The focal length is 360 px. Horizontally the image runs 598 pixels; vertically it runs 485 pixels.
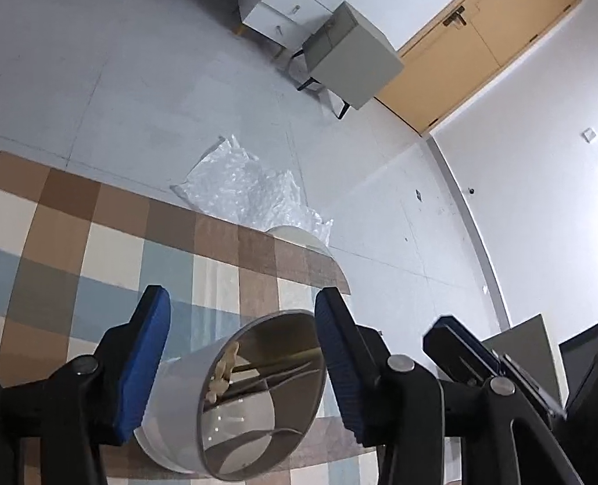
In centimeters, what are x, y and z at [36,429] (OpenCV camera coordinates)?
(-5.7, 4.5, 5.7)

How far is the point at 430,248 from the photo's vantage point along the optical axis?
6.311 feet

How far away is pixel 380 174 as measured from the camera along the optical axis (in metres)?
1.895

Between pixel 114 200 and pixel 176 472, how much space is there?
11.75 inches

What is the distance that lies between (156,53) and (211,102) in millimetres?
283

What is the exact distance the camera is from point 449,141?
296.6cm

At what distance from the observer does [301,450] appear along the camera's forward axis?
0.382m

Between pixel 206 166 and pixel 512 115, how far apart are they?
272.4 cm

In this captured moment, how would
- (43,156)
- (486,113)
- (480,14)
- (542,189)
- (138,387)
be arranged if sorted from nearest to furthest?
1. (138,387)
2. (43,156)
3. (480,14)
4. (542,189)
5. (486,113)

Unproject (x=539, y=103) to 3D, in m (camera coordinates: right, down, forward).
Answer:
(2.055, -1.058, 2.319)

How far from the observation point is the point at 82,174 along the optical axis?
70.5 cm

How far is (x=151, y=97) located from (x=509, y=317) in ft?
8.706

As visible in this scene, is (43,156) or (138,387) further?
(43,156)

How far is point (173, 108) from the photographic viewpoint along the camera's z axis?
1.025m

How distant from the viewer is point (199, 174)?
961mm

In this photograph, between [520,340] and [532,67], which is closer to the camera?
[520,340]

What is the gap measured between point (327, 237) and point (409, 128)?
7.174 feet

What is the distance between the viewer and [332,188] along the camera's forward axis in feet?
4.763

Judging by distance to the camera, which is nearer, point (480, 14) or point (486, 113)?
point (480, 14)

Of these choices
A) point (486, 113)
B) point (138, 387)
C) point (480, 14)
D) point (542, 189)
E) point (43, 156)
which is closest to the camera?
point (138, 387)

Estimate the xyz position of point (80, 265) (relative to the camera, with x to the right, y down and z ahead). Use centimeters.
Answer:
(-21.0, 2.7, 30.3)

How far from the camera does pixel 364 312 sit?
1.212 m

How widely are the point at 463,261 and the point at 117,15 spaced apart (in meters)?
2.403
